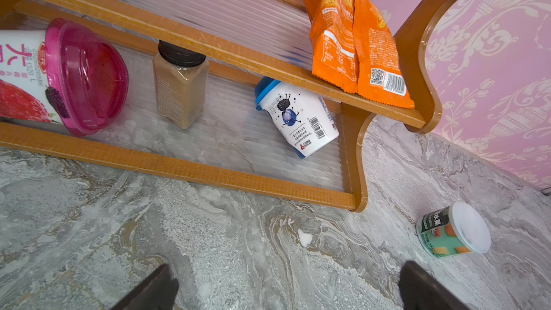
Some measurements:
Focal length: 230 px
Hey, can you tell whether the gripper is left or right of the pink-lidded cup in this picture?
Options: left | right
right
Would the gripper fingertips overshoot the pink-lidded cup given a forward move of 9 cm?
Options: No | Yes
No
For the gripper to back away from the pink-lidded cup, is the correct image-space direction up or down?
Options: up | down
down
